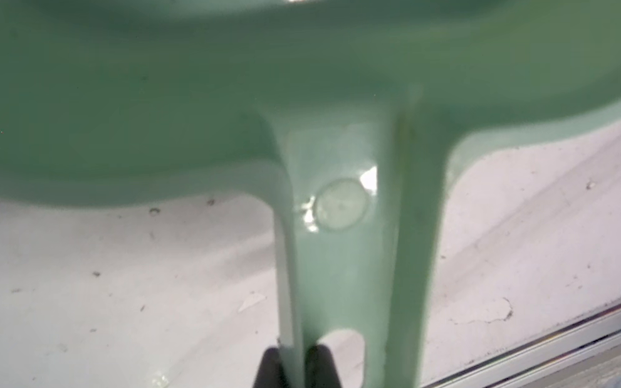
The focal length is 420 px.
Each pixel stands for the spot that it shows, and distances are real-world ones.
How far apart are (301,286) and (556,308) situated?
162 mm

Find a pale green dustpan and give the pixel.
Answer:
(98,56)

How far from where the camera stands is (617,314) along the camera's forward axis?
22.5 centimetres

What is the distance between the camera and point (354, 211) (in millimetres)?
78

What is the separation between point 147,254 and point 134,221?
0.011 meters

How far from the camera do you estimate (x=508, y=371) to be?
237 millimetres

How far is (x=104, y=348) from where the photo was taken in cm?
12.9

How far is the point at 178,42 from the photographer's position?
7.3cm

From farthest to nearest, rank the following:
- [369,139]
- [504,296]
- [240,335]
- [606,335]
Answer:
[606,335] > [504,296] > [240,335] > [369,139]

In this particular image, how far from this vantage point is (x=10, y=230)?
9.4 cm

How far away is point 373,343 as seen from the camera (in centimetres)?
9.5

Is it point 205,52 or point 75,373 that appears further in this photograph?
point 75,373

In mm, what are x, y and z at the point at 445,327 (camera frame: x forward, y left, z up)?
(179, -53, -48)

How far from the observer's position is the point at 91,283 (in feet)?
0.364

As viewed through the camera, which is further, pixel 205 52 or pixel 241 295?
pixel 241 295

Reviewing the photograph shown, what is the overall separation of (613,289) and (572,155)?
10.3 cm

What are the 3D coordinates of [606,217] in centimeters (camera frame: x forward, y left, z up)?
(15.9, -10.7, -0.7)
